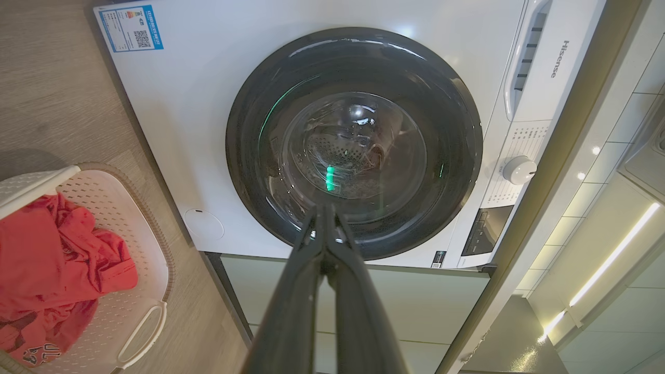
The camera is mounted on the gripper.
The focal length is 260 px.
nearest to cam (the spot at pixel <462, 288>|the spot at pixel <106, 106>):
spot at pixel <106, 106>
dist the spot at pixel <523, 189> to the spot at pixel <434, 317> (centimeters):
52.2
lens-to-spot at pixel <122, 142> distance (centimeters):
52.4
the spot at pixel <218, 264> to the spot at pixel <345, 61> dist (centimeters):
72.0
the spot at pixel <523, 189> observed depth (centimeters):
49.7
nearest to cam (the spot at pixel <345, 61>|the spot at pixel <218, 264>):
spot at pixel <345, 61>
